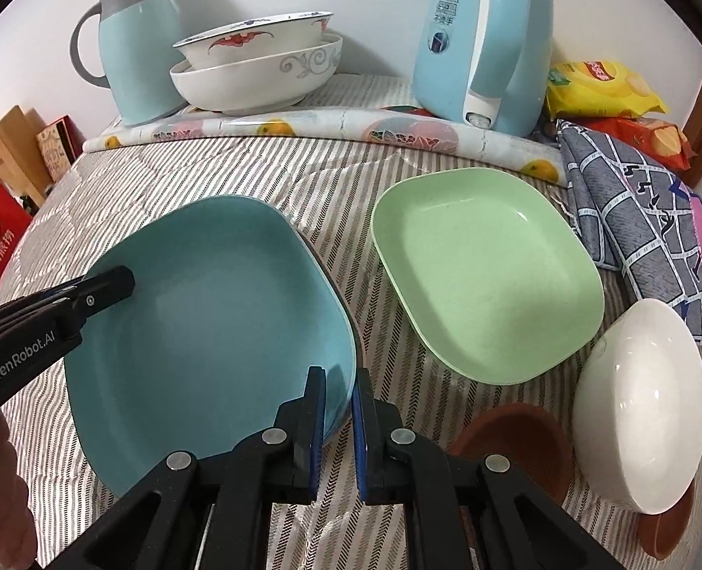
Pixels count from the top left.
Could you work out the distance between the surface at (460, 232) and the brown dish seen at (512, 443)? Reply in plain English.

The direct distance between the surface at (460, 232) and the brown dish seen at (512, 443) works out to 14.2 cm.

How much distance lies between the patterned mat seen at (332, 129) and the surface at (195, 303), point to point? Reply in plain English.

Between the patterned mat seen at (332, 129) and the surface at (195, 303), the distance is 18.7 cm.

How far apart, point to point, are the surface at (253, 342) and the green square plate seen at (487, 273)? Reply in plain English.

In the real scene, the surface at (253, 342) and the green square plate seen at (487, 273) are separated by 15.1 cm, point to point.

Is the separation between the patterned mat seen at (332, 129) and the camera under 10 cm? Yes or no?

no

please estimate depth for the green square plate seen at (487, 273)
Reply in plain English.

The camera is separated from the green square plate seen at (487, 273) by 19.0 cm.

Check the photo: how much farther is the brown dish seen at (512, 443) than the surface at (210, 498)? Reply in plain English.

The front-to-back separation from the surface at (210, 498) back to the brown dish seen at (512, 443) is 6.5 cm.

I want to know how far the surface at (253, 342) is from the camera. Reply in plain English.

The range from the camera to the surface at (253, 342) is 15.1 cm.

